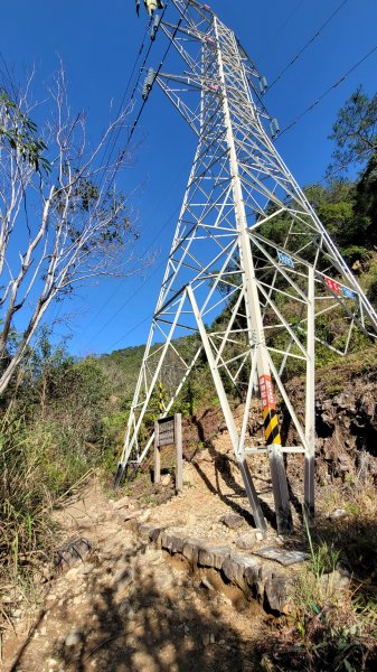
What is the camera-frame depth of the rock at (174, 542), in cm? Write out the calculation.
Edge pixels: (161, 535), (186, 545)
Physical size parallel to the image plane: about 33.4 cm
Apparent size = sqrt((186 - 161)^2 + (545 - 535)^2) = 27 px
Focal length: about 370 px
Distance from the camera = focal length * physical size / apparent size = 370 * 33.4 / 27 = 457.7 cm
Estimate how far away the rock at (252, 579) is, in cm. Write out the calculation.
Edge pixels: (252, 565), (253, 593)
Physical size parallel to the image plane: about 25.0 cm
Apparent size = sqrt((253 - 252)^2 + (593 - 565)^2) = 28 px
Distance from the camera = focal length * physical size / apparent size = 370 * 25.0 / 28 = 330.4 cm
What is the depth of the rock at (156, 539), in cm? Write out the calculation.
Edge pixels: (156, 528), (156, 547)
Physical size parallel to the image plane: about 25.9 cm
Apparent size = 547 - 528 = 19 px
Distance from the camera = focal length * physical size / apparent size = 370 * 25.9 / 19 = 504.4 cm
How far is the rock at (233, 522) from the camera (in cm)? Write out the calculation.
Edge pixels: (219, 521), (244, 521)
Physical size parallel to the image plane: about 32.2 cm
Apparent size = 244 - 219 = 25 px
Distance from the camera = focal length * physical size / apparent size = 370 * 32.2 / 25 = 476.6 cm
